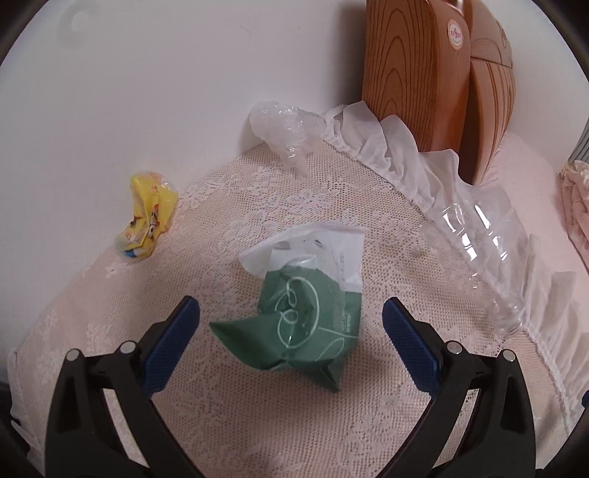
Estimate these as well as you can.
Of the spot at pixel (331, 252) and the spot at pixel (223, 334), the more distant from the viewpoint is the spot at pixel (331, 252).
From the lens, the spot at pixel (294, 303) is about 0.101 m away.
The camera sees the spot at pixel (341, 352) at a depth of 0.104 m.
The depth of the spot at pixel (469, 309) is 0.119 m.
The picture puts the spot at pixel (200, 364) at a depth of 0.122 m.
The camera sees the spot at pixel (112, 121) at a depth of 0.112 m.
The direct distance between the spot at pixel (112, 121) and the spot at pixel (294, 303) works out to 0.180 m.
